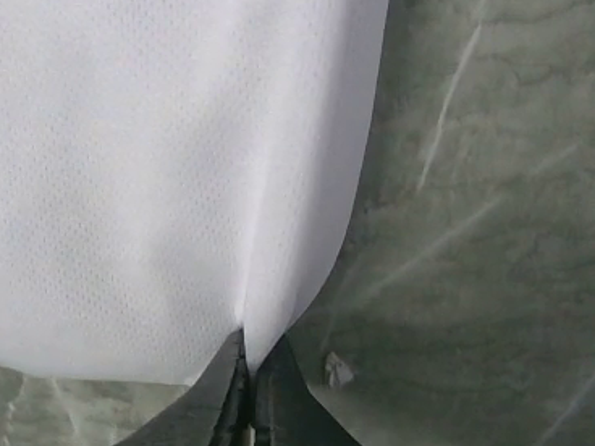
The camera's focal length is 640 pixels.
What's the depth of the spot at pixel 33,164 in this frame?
about 0.149 meters
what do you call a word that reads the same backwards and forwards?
a palindrome
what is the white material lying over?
it's over a greenish-grey surface with pale streaks.
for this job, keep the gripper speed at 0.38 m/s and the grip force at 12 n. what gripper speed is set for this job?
the gripper speed is set to 0.38 m/s.
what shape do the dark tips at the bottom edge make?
pointed wedges
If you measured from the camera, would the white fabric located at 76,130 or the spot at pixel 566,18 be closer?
the spot at pixel 566,18
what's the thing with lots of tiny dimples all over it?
it's a piece of white fabric.
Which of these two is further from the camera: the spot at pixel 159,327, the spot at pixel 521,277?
the spot at pixel 159,327
